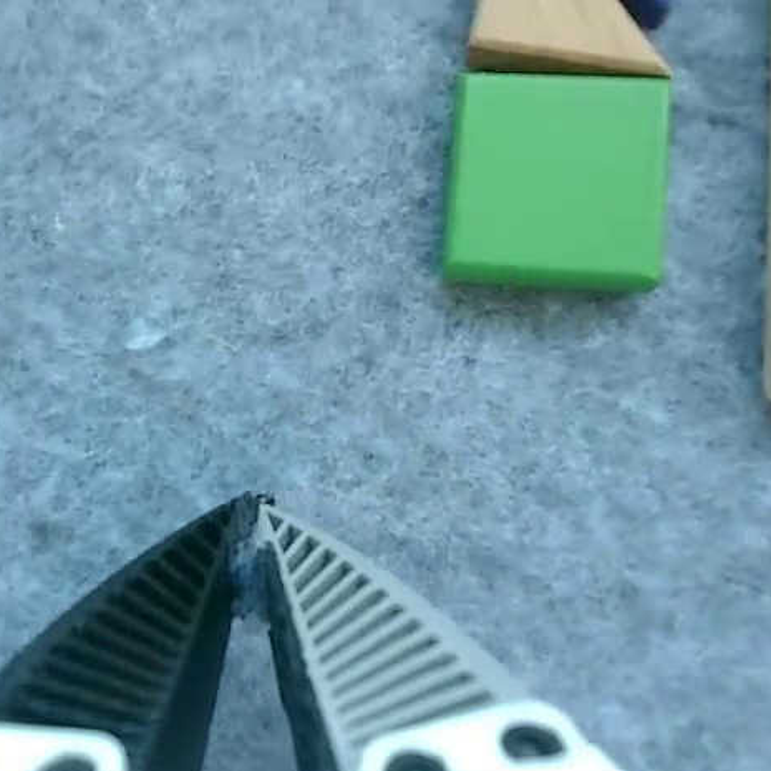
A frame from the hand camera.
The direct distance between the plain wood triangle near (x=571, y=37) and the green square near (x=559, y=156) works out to 2.1 centimeters.
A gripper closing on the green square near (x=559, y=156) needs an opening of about 3.4 centimeters.
